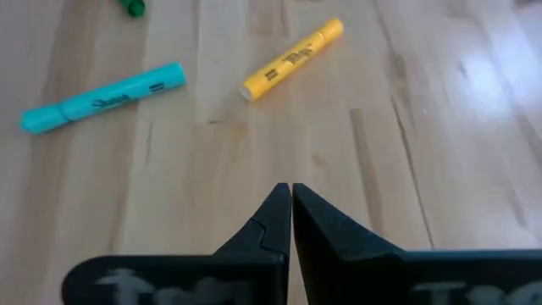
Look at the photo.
Reading the picture like a line of English text, which of the yellow marker at (273, 72) or the teal marker at (161, 80) would you reach first? Answer in JSON.

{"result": "the teal marker"}

If the robot grabbed at the view's centre and missed the teal marker at (161, 80), on which side of the teal marker at (161, 80) did that attempt land, right or left? Answer in JSON.

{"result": "right"}

